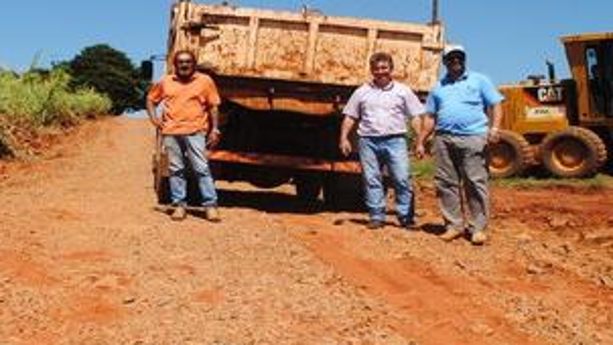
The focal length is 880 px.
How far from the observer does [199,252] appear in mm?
6298

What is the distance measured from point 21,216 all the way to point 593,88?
38.3 feet

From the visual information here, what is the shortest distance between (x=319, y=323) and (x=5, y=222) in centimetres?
341

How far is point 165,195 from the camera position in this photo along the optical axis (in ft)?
29.7

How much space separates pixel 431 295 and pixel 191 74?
3184 mm

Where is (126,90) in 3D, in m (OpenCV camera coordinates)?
(-12.20, -5.60, 59.36)

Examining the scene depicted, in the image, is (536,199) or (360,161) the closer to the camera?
(360,161)

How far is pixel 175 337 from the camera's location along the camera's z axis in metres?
4.31

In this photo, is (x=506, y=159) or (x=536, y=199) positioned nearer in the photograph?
(x=536, y=199)

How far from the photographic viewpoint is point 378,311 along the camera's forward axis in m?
5.22

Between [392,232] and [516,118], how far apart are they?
9471 mm

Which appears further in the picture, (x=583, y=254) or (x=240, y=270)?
(x=583, y=254)

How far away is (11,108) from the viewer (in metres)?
16.6

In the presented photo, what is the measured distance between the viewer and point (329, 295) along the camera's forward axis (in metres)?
5.42

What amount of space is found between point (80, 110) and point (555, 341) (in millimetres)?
28624

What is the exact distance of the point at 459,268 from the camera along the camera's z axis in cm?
674

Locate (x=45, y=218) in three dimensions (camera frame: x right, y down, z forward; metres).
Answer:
(-2.25, 0.39, 7.43)

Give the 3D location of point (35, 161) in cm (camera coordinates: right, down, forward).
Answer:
(-471, -21, 1499)

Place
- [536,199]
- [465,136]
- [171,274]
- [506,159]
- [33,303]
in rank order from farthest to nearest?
[506,159] > [536,199] > [465,136] > [171,274] > [33,303]

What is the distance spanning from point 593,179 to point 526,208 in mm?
4310

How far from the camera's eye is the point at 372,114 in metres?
8.09

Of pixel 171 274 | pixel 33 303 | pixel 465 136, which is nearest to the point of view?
pixel 33 303

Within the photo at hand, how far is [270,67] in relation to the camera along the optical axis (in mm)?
8719
